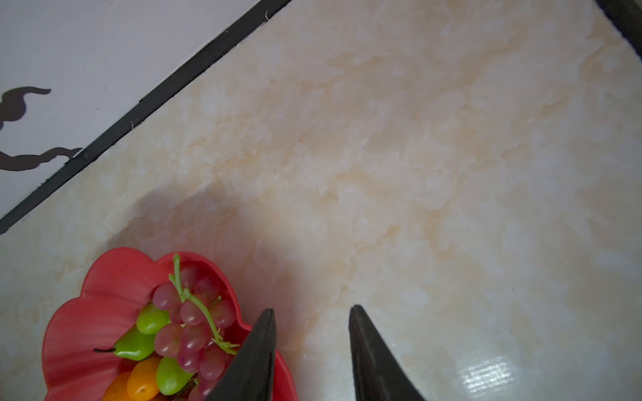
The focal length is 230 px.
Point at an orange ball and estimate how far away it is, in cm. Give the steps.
Pixel: (145, 379)
Edges: (129, 377), (156, 379)
Span in the image = √((156 − 129)² + (379 − 377)²) = 27 px
Physical span ≈ 2.6 cm
Distance from the camera = focal length × physical span / span in the image = 230 × 2.6 / 27 = 22.1 cm
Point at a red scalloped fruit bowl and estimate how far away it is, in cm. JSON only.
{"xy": [90, 322], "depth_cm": 22.0}
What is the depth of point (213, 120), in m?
0.232
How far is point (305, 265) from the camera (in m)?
0.202
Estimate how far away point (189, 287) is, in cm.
16.3
